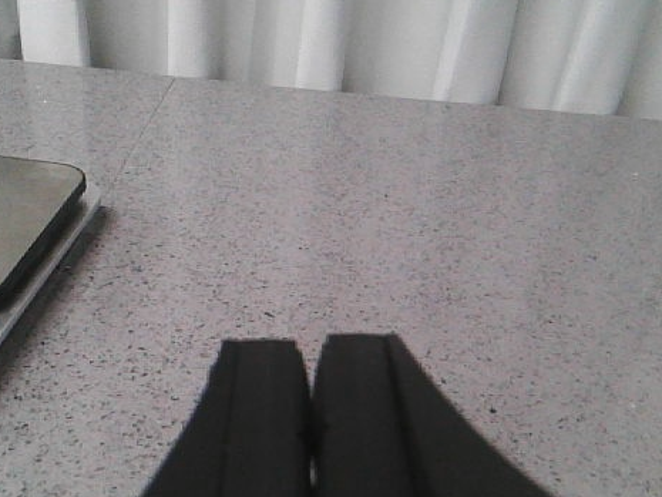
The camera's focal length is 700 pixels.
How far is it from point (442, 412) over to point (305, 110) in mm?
569 mm
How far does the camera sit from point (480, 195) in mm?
531 mm
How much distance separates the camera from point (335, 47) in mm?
675 mm
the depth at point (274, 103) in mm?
643 mm
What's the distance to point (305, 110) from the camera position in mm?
637 mm
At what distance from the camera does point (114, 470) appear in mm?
294 mm
